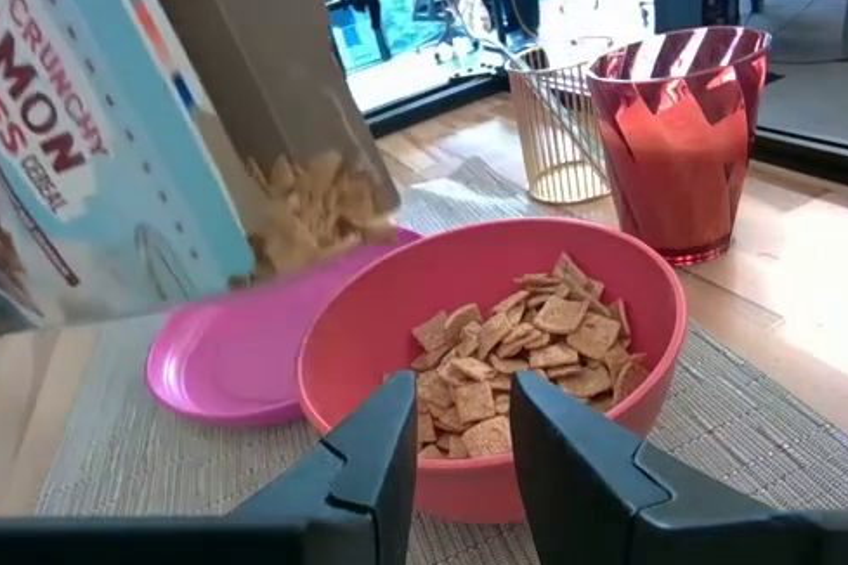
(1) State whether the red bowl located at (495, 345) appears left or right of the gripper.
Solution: right
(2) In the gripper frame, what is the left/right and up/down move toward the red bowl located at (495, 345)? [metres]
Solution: right 0.022, down 0.052
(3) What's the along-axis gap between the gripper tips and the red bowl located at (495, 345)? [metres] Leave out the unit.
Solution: 0.146
